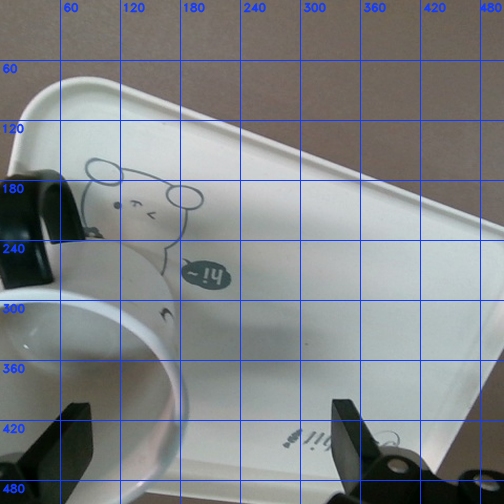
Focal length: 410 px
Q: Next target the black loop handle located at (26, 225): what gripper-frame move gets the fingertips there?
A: left: 6.0 cm, up: 7.5 cm, back: 2.5 cm
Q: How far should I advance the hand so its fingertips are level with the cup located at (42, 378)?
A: 4.7 cm
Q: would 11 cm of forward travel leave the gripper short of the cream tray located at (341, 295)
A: no
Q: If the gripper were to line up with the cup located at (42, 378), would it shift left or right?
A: left
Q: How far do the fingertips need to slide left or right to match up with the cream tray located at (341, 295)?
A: right: 7.1 cm
